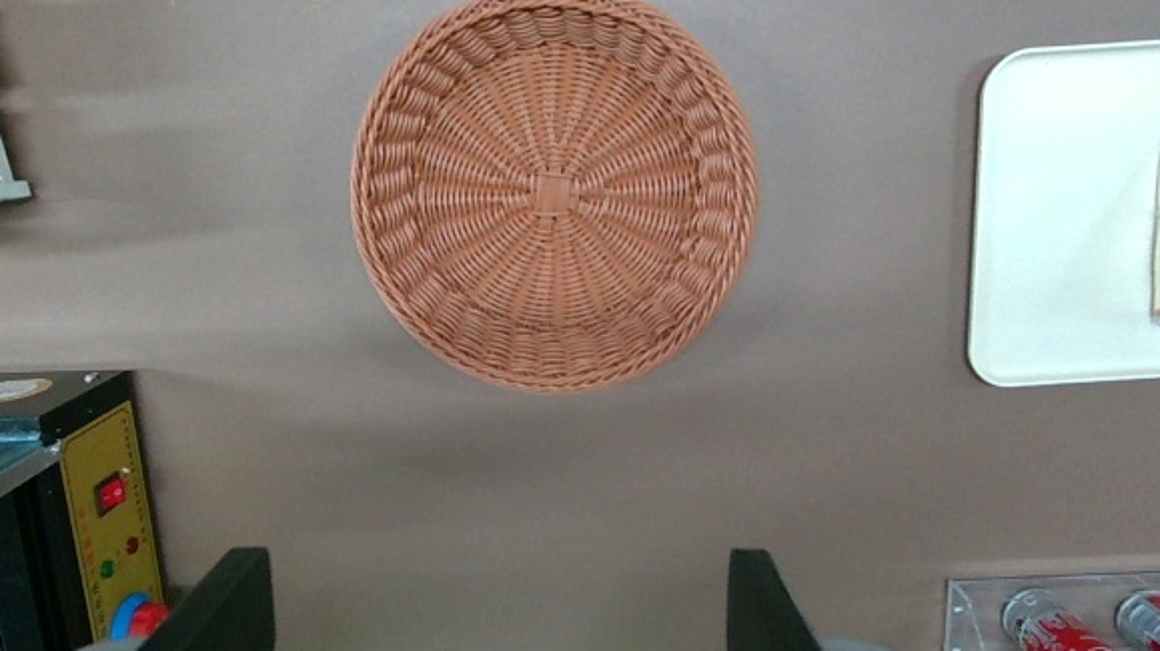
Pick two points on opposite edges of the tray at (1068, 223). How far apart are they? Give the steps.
Physical span: about 26.5 cm
Edges: (1083, 47), (1083, 381)
Apparent span = 381 - 47 = 334 px
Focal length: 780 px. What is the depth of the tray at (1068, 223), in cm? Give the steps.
Distance from the camera = focal length * physical span / apparent span = 780 * 26.5 / 334 = 61.9 cm
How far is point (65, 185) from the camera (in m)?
0.616
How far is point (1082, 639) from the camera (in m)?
0.619
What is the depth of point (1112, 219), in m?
0.609
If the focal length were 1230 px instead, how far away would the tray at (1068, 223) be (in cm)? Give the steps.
Distance from the camera = focal length * physical span / apparent span = 1230 * 26.5 / 334 = 97.6 cm
